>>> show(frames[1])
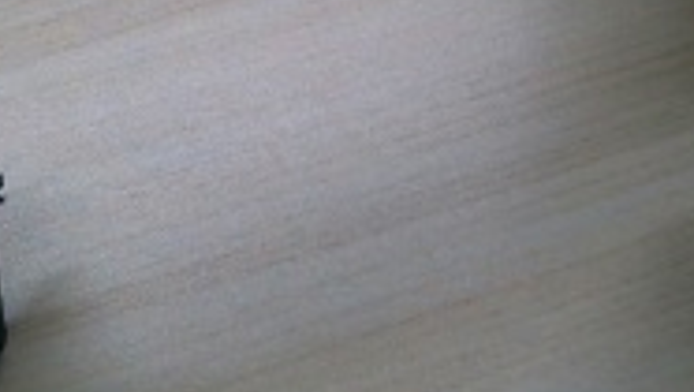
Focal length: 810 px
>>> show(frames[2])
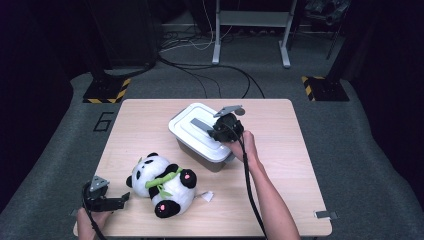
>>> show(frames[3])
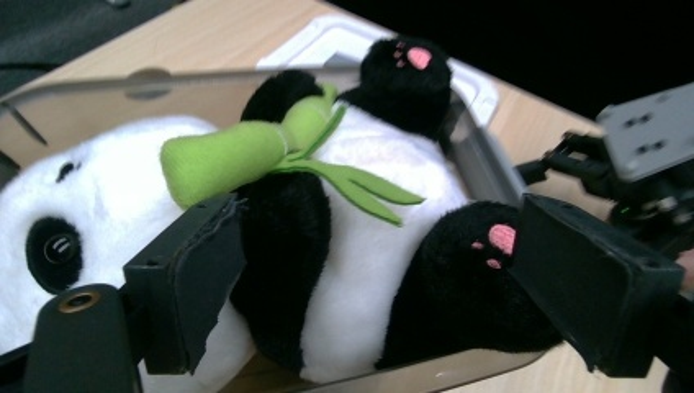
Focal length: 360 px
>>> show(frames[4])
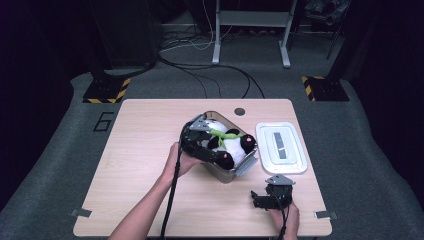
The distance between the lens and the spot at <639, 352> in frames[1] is 10.1 cm.
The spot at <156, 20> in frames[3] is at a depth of 41.8 cm.
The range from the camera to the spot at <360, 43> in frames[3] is 42.3 cm.
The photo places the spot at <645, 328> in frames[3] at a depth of 6.2 cm.
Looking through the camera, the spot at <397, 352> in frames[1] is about 10.0 cm away.
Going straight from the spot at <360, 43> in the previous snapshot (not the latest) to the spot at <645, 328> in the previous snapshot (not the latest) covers 41.7 cm.
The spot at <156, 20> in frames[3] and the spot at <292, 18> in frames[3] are 16.0 cm apart.
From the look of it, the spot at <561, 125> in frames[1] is 11.3 cm from the camera.
